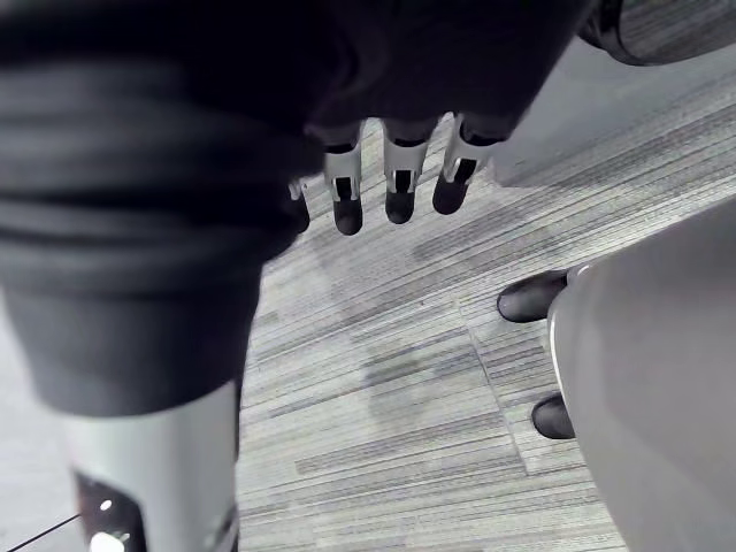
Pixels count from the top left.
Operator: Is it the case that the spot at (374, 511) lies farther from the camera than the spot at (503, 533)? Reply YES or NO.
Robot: YES
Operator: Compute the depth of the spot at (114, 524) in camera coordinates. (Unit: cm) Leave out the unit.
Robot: 6.5
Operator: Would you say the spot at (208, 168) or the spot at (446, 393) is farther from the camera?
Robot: spot at (446, 393)
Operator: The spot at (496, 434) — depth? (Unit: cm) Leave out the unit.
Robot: 61.0
